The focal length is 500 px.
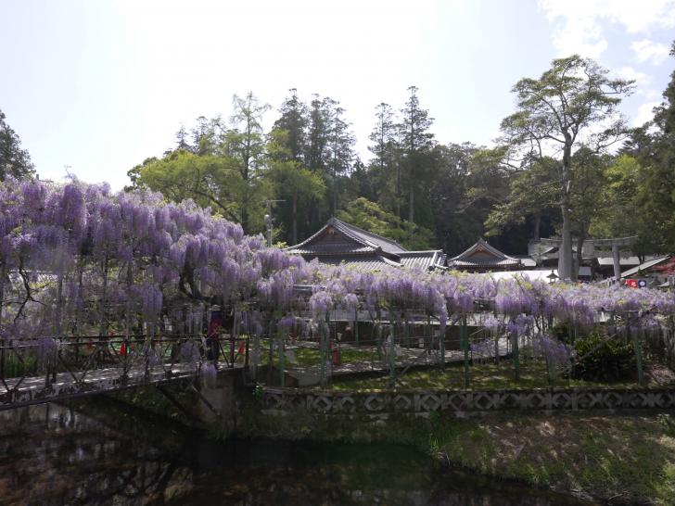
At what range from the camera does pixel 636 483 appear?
280 inches

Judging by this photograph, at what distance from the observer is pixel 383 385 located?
10602 millimetres

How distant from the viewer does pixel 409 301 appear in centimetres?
1119

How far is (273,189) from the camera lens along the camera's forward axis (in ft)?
77.9

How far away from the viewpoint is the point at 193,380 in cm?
945

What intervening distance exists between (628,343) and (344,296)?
6.33 meters

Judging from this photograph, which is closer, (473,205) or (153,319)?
(153,319)

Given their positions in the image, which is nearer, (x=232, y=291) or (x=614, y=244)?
(x=232, y=291)

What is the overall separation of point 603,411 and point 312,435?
5.42 meters

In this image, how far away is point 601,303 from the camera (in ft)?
35.5

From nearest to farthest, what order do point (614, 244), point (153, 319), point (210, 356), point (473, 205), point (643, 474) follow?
point (643, 474) → point (153, 319) → point (210, 356) → point (614, 244) → point (473, 205)

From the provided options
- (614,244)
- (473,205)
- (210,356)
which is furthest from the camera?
(473,205)

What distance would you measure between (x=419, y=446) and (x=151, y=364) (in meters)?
4.95

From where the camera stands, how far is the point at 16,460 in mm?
8667

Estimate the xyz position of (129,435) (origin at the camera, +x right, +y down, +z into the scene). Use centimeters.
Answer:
(-426, 373, 1031)

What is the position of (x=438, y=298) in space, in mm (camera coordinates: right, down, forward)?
(2161, 982, 10668)

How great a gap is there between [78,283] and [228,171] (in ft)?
47.4

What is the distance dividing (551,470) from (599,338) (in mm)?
4176

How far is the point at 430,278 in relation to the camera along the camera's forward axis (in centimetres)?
1108

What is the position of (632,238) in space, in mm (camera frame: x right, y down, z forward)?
(12291, -602, 20557)

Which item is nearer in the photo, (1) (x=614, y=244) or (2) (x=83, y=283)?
(2) (x=83, y=283)

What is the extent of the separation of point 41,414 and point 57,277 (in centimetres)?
506

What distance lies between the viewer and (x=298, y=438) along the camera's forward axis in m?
9.49
